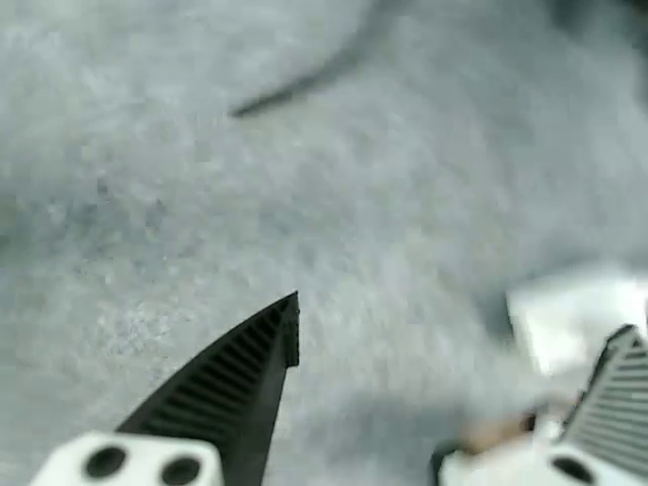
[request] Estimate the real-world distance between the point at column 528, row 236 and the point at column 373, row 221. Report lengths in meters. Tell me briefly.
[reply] About 0.064 m.
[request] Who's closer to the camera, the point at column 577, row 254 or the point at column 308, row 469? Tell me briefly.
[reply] I'd say the point at column 577, row 254.
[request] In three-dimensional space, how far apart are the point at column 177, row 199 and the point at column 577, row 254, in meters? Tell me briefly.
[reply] roughly 0.169 m
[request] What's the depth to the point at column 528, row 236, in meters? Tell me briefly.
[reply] 0.190 m from the camera.
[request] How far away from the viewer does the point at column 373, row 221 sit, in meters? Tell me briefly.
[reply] Maybe 0.190 m.
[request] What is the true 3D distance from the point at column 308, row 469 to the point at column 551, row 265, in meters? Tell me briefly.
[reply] About 0.165 m, straight-line.
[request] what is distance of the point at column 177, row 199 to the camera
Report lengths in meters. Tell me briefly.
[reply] It's roughly 0.190 m from the lens.
